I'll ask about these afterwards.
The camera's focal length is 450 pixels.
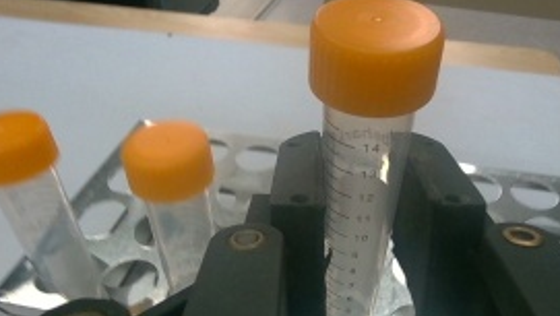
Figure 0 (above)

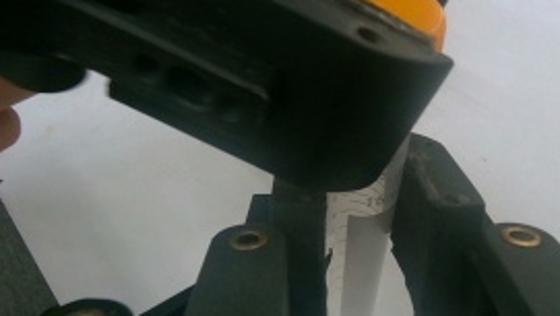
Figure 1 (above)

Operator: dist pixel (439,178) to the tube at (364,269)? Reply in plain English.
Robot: Straight-line distance, pixel (439,178) to the tube at (364,269): 2.8 cm.
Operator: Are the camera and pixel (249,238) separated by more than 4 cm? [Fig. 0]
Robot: Yes.
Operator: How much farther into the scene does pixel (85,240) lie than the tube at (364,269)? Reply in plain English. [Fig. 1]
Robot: The camera's distance to pixel (85,240) is greater than its distance to the tube at (364,269) by 13.1 cm.
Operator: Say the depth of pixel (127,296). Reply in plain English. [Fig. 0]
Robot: Pixel (127,296) lies at roughly 13.8 cm from the camera.
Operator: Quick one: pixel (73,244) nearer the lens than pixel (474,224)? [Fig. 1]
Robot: No.
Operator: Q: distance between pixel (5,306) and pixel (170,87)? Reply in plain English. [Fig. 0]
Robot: Pixel (5,306) and pixel (170,87) sit about 26.3 cm from each other.
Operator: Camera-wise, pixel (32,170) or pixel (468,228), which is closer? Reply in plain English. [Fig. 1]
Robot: Of the two, pixel (32,170) and pixel (468,228), the one nearest the camera is pixel (468,228).
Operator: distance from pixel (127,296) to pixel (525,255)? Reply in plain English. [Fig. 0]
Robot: Pixel (127,296) and pixel (525,255) are 11.4 cm apart.
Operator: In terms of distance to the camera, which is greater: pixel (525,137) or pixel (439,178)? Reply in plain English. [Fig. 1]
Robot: Of pixel (525,137) and pixel (439,178), the one farther from the camera is pixel (525,137).
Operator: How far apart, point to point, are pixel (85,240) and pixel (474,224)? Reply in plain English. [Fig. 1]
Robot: Measured in 3D, the distance from pixel (85,240) to pixel (474,224) is 20.1 cm.
